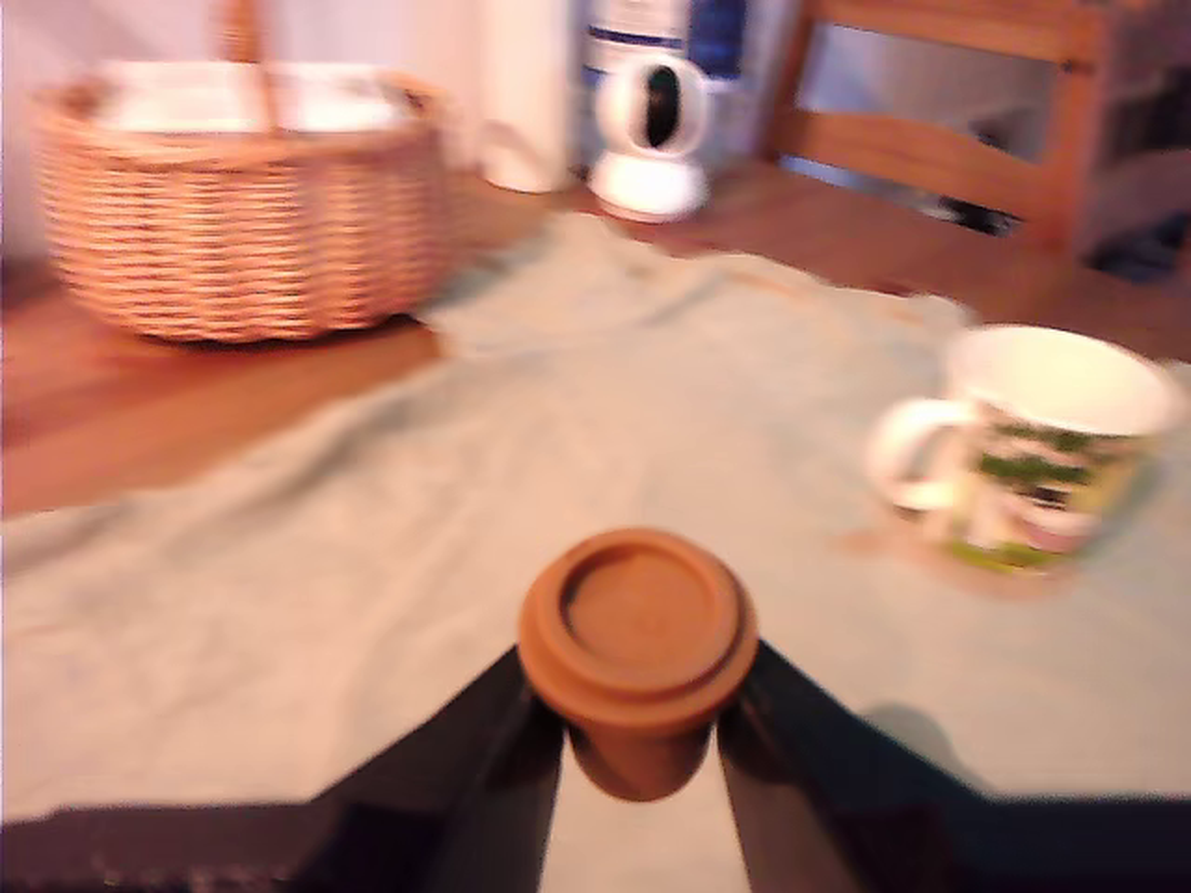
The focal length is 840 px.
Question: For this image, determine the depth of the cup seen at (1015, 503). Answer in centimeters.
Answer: Close to 33.3 centimeters.

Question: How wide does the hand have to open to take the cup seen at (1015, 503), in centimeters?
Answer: About 8.3 centimeters across.

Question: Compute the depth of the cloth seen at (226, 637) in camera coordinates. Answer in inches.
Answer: About 12.0 inches from the camera.

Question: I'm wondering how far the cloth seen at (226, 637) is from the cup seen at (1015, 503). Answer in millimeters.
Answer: I get 304 millimeters.

